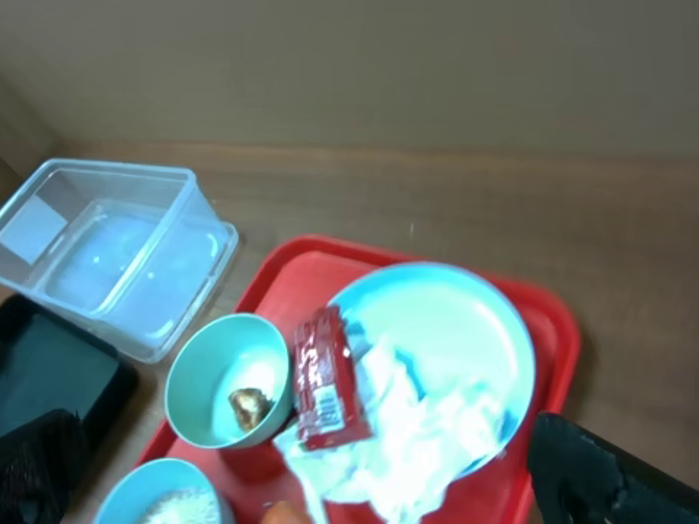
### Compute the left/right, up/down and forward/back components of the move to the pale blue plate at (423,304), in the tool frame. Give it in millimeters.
right 103 mm, down 137 mm, forward 292 mm

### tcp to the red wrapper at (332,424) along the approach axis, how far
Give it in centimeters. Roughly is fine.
around 20 cm

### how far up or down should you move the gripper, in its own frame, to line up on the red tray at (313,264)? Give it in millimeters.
down 138 mm

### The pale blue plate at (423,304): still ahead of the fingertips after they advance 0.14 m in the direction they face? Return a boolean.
true

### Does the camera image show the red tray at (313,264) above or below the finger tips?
above

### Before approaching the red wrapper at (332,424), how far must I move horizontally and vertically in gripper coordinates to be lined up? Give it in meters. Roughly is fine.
right 0.02 m, down 0.18 m

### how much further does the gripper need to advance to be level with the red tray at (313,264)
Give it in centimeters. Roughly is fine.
around 38 cm

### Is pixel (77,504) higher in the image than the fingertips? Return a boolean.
false

